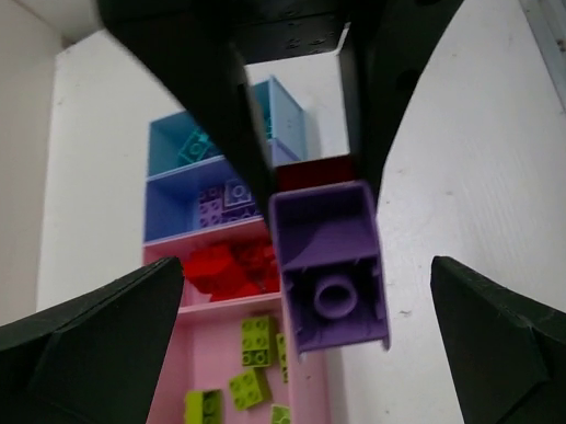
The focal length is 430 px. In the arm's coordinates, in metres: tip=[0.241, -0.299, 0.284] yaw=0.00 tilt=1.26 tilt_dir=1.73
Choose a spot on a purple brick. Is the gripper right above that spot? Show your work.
Purple brick: pixel (333, 281)
Spot straight below the gripper: (302, 266)
Gap right in the image ≈ 0.015 m
Gap up in the image ≈ -0.008 m
Image right, in the arm's axes = (cos(yaw), sin(yaw)) = (cos(0.00), sin(0.00)) = (1.000, 0.000)
Image up, in the arm's axes = (-sin(yaw), cos(yaw)) = (0.000, 1.000)
Move = gap right × image right + gap up × image up = 0.015 × (1.000, 0.000) + (-0.008) × (0.000, 1.000) = (0.015, -0.008) m
New position = tip + move = (0.241, -0.299) + (0.015, -0.008) = (0.256, -0.307) m
Distance to move = √(0.015² + (-0.008)²) = 0.017 m
Lined up (within 0.02 m)? 0.017 < 0.02, so yes
